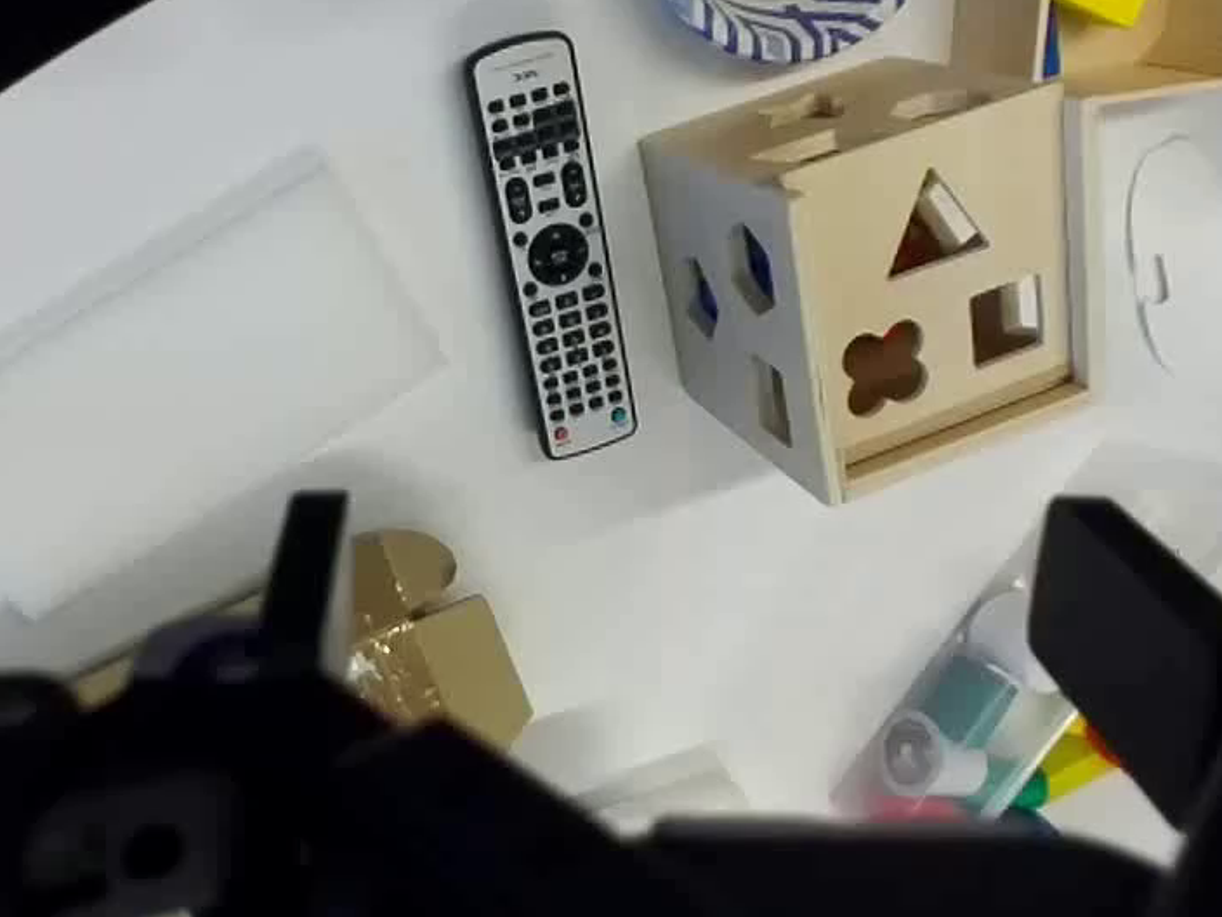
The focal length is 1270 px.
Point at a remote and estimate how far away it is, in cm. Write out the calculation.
Position in the image: (528, 103)
Edge pixels: (515, 37), (590, 450)
Apparent size = √((590 − 515)² + (450 − 37)²) = 420 px
Physical size ≈ 20.3 cm
Distance from the camera = focal length × physical size ÷ apparent size = 1270 × 20.3 ÷ 420 = 61.4 cm
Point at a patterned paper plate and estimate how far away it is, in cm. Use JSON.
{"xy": [775, 25], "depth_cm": 58.2}
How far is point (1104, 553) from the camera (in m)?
0.144
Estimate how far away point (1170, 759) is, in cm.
13.1
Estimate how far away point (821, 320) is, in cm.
50.5
